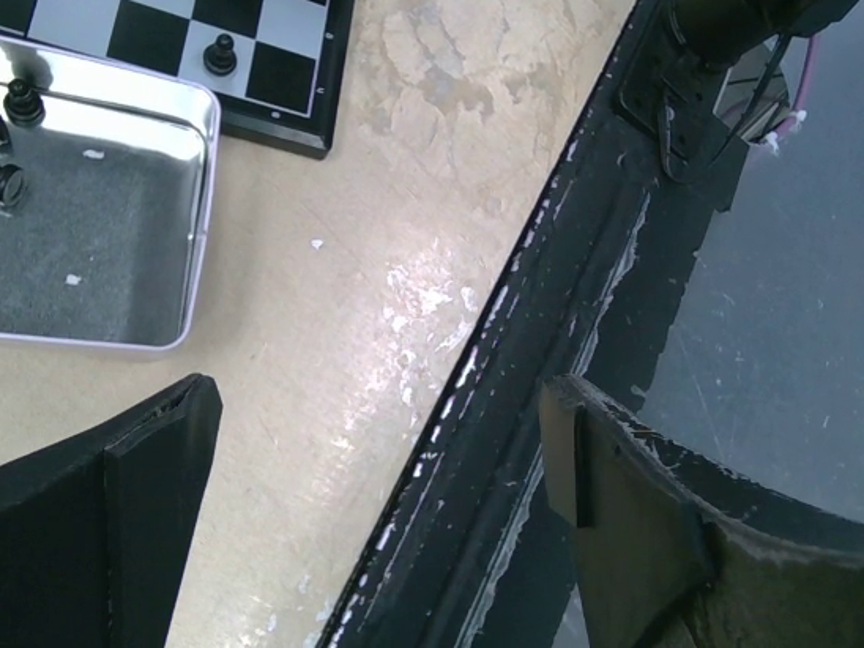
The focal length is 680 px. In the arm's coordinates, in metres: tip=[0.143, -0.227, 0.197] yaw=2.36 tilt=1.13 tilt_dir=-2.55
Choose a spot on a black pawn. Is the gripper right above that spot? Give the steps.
Black pawn: pixel (219, 52)
Going straight down, the gripper lands at: (247, 424)
Error right in the image ≈ -0.030 m
Error up in the image ≈ 0.166 m
Image right, in the arm's axes = (cos(yaw), sin(yaw)) = (cos(2.36), sin(2.36)) = (-0.710, 0.704)
Image up, in the arm's axes = (-sin(yaw), cos(yaw)) = (-0.704, -0.710)
Move = error right × image right + error up × image up = -0.030 × (-0.710, 0.704) + 0.166 × (-0.704, -0.710) = (-0.096, -0.139) m
Goal = tip + move = (0.143, -0.227) + (-0.096, -0.139) = (0.047, -0.366) m
Length of the move = √((-0.096)² + (-0.139)²) = 0.169 m
Lined up (within 0.02 m)? 0.169 ≥ 0.02, so no
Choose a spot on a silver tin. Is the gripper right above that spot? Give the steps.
Silver tin: pixel (60, 238)
Going straight down, the gripper lands at: (247, 424)
Error right in the image ≈ -0.087 m
Error up in the image ≈ 0.077 m
Image right, in the arm's axes = (cos(yaw), sin(yaw)) = (cos(2.36), sin(2.36)) = (-0.710, 0.704)
Image up, in the arm's axes = (-sin(yaw), cos(yaw)) = (-0.704, -0.710)
Move = error right × image right + error up × image up = -0.087 × (-0.710, 0.704) + 0.077 × (-0.704, -0.710) = (0.008, -0.116) m
Goal = tip + move = (0.143, -0.227) + (0.008, -0.116) = (0.151, -0.343) m
Length of the move = √(0.008² + (-0.116)²) = 0.116 m
Lined up (within 0.02 m)? 0.116 ≥ 0.02, so no
